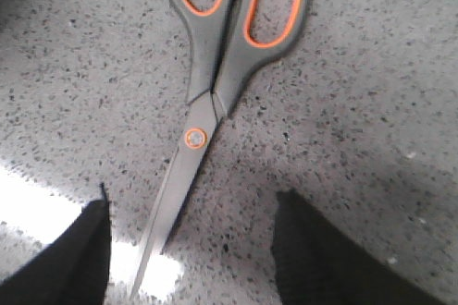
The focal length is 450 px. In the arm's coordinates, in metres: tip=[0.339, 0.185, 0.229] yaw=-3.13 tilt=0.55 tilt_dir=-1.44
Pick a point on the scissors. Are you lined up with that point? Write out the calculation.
Scissors: pixel (224, 61)
Where the gripper would land: (212, 211)
Gap right in the image ≈ 0.009 m
Gap up in the image ≈ 0.074 m
Image right, in the arm's axes = (cos(yaw), sin(yaw)) = (cos(-3.13), sin(-3.13)) = (-1.000, -0.012)
Image up, in the arm's axes = (-sin(yaw), cos(yaw)) = (0.012, -1.000)
Move = gap right × image right + gap up × image up = 0.009 × (-1.000, -0.012) + 0.074 × (0.012, -1.000) = (-0.008, -0.074) m
New position = tip + move = (0.339, 0.185) + (-0.008, -0.074) = (0.331, 0.111) m
Distance to move = √((-0.008)² + (-0.074)²) = 0.074 m
Lined up (within 0.02 m)? 0.074 ≥ 0.02, so no
